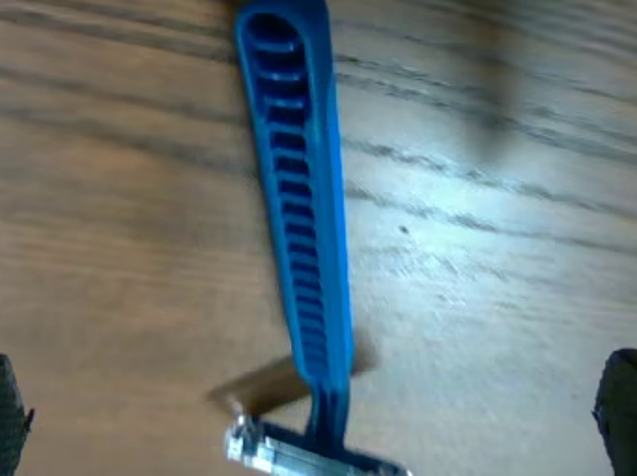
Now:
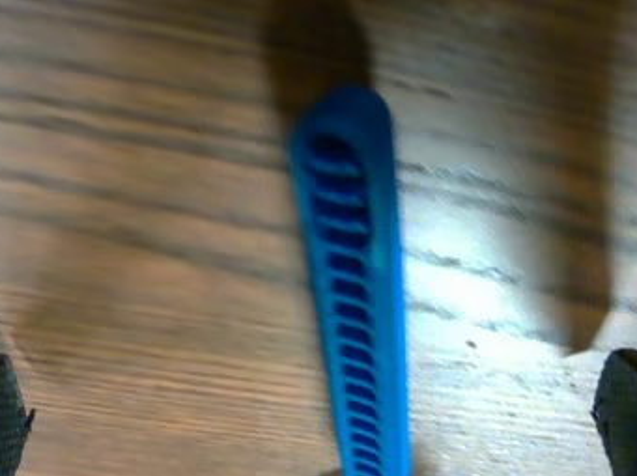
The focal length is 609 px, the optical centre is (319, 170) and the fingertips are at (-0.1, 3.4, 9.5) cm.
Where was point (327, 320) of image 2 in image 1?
[273, 198]
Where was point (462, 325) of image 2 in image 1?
[395, 212]
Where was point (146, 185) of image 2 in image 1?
[110, 78]
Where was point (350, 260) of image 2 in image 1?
[293, 137]
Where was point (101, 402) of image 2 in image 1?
[71, 296]
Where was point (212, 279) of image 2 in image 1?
[170, 169]
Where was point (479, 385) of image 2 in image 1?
[412, 269]
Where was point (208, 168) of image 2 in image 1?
[165, 61]
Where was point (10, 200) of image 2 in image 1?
out of view
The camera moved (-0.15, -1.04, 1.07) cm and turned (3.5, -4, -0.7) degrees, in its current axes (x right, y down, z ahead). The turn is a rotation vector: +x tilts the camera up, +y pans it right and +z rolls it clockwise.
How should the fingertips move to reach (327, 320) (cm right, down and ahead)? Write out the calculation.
Same point in image 1: (273, 198)
Lens distortion: small
Without the rotation = (273, 198) rotated by (-3.5, 4, 0.7) degrees = (315, 235)
Parallax in y = 235 - 320 = -85 px
Pixels from centre = 235 - 170 = 65 px
Depth = (focal length * move down - pixels from centre * move ahead) / parallax = (609 * (-1.04) - 65 * 1.07) / (-85) = (-633.36 - 69.55) / (-85) = -702.91 / (-85) = 8.3 cm
Right of the camera = (x - centre x) * depth / focal length = (327 - 319) * 8.3 / 609 = 0.1 cm
Down from the camera = (y - centre y) * depth / focal length = (320 - 170) * 8.3 / 609 = 2.0 cm
From the fingertips = (right, down, depth) - fingertips = (0.1, 2.0, 8.3) - (-0.1, 3.4, 9.5) = (0.2, -1.4, -1.2) cm
Between the fingers? maybe
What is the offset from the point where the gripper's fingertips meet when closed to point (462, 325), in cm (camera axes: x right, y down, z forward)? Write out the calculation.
Same point in image 1: (395, 212)
Lens distortion: small
Without the rotation = (395, 212) rotated by (-3.5, 4, 0.7) degrees = (438, 251)
Parallax in y = 251 - 325 = -74 px
Pixels from centre = 251 - 170 = 81 px
Depth = (focal length * move down - pixels from centre * move ahead) / parallax = (609 * (-1.04) - 81 * 1.07) / (-74) = (-633.36 - 86.67) / (-74) = -720.03 / (-74) = 9.7 cm
Right of the camera = (x - centre x) * depth / focal length = (462 - 319) * 9.7 / 609 = 2.3 cm
Down from the camera = (y - centre y) * depth / focal length = (325 - 170) * 9.7 / 609 = 2.5 cm
From the fingertips = (right, down, depth) - fingertips = (2.3, 2.5, 9.7) - (-0.1, 3.4, 9.5) = (2.4, -0.9, 0.2) cm
Between the fingers? maybe
